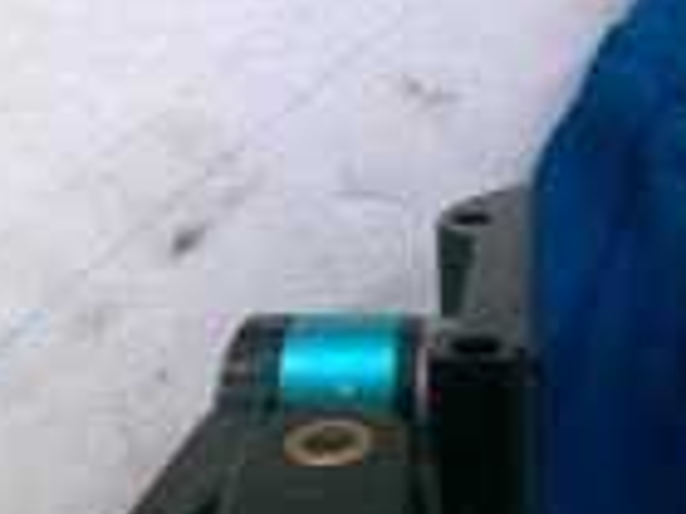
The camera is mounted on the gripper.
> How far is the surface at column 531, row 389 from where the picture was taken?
75 mm
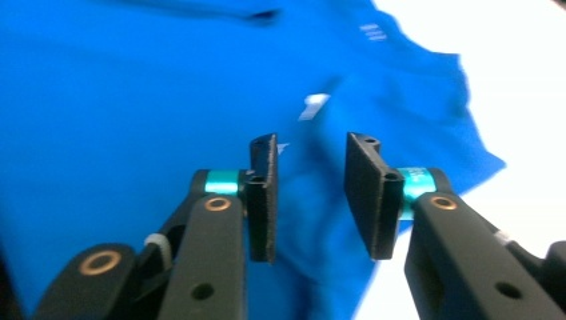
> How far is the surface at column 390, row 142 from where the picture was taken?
173 mm
